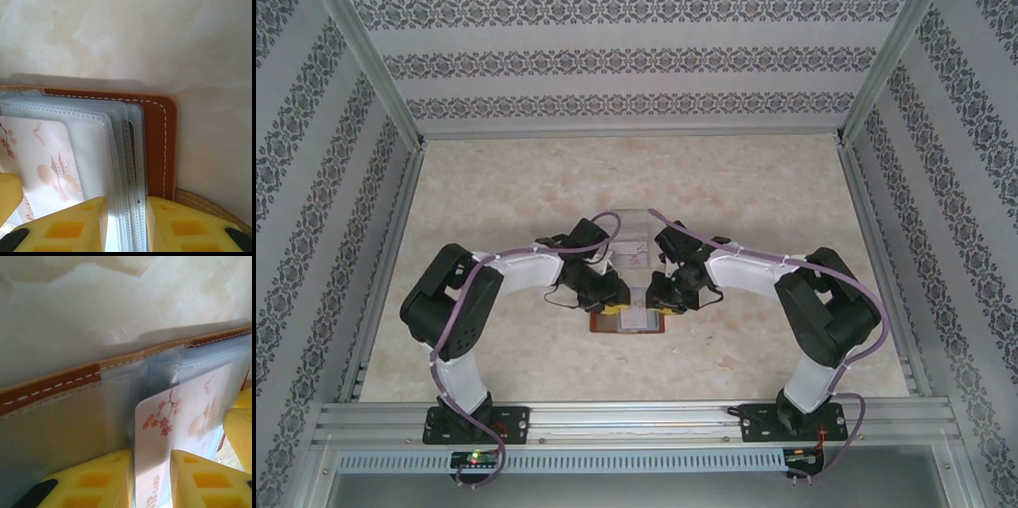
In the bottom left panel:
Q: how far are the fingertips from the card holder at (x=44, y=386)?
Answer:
5.7 cm in a straight line.
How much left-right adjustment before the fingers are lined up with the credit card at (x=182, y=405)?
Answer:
My estimate is 1.2 cm to the right.
